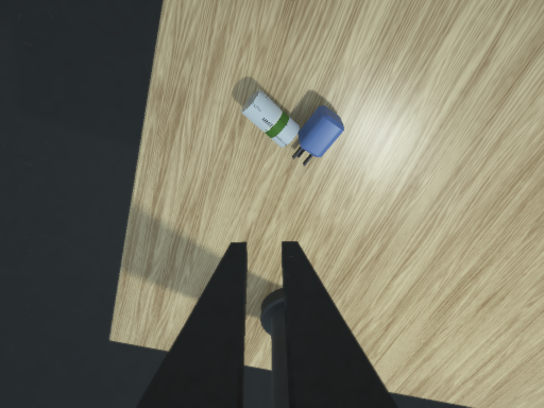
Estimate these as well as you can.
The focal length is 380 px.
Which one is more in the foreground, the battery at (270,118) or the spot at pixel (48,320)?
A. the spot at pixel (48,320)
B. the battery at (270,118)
B. the battery at (270,118)
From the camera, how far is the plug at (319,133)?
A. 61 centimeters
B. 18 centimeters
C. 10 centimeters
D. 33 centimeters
D. 33 centimeters
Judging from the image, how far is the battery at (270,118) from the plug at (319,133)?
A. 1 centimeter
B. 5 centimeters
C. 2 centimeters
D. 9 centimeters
B. 5 centimeters
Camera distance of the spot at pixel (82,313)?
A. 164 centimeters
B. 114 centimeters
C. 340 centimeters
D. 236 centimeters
A. 164 centimeters
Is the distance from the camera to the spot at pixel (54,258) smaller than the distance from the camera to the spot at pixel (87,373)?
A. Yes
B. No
A. Yes
